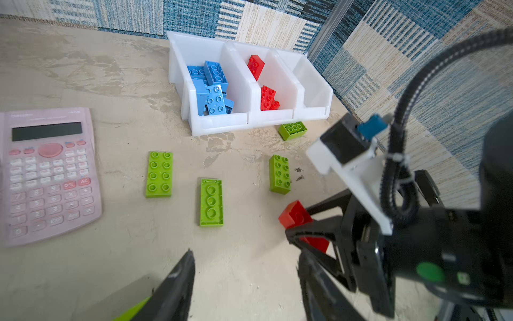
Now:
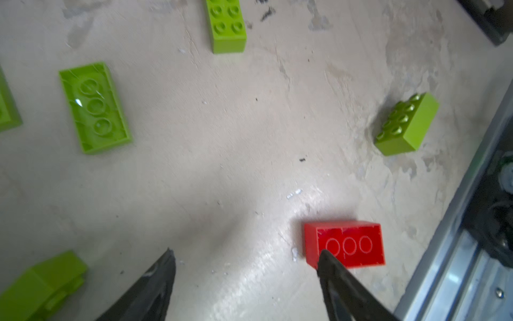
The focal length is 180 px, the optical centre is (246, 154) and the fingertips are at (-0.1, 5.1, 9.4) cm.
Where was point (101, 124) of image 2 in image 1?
[211, 211]
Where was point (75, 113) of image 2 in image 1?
[201, 201]
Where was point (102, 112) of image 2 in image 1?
[214, 205]
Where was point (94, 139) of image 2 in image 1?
[205, 218]
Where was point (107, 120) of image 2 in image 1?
[215, 210]
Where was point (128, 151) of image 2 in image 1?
[216, 231]
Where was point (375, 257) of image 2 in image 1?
out of view
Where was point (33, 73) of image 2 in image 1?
[184, 173]
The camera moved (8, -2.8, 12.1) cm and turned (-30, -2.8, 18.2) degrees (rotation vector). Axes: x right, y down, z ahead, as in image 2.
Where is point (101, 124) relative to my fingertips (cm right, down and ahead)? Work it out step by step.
Same point in image 1: (211, 211)
Lens distortion: small
Without the rotation = (211, 211) rotated by (30, 2.8, -18.2) degrees = (225, 122)
Parallax in x = 225 - 101 = 124 px
Pixels from centre = 225 - 246 = -21 px
Depth = (focal length * move right - pixels from centre * move ahead) / parallax = (180 * 8 - (-21) * 12.1) / 124 = (1440 - (-254.1)) / 124 = 1694.1 / 124 = 13.7 cm
Right of the camera ≈ -11.0 cm
Down from the camera ≈ -2.1 cm
Offset = (right, down, depth) - fingertips = (-11.0, -2.1, 13.7) - (-0.1, 5.1, 9.4) = (-10.9, -7.2, 4.3) cm
Between the fingers? no
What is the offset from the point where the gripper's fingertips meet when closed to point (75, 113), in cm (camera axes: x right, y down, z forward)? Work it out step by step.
Same point in image 1: (201, 201)
Lens distortion: small
Without the rotation = (201, 201) rotated by (30, 2.8, -18.2) degrees = (212, 116)
Parallax in x = 212 - 75 = 137 px
Pixels from centre = 212 - 246 = -34 px
Depth = (focal length * move right - pixels from centre * move ahead) / parallax = (180 * 8 - (-34) * 12.1) / 137 = (1440 - (-411.4)) / 137 = 1851.4 / 137 = 13.5 cm
Right of the camera ≈ -12.8 cm
Down from the camera ≈ -2.9 cm
Offset = (right, down, depth) - fingertips = (-12.8, -2.9, 13.5) - (-0.1, 5.1, 9.4) = (-12.7, -8.0, 4.1) cm
Between the fingers? no
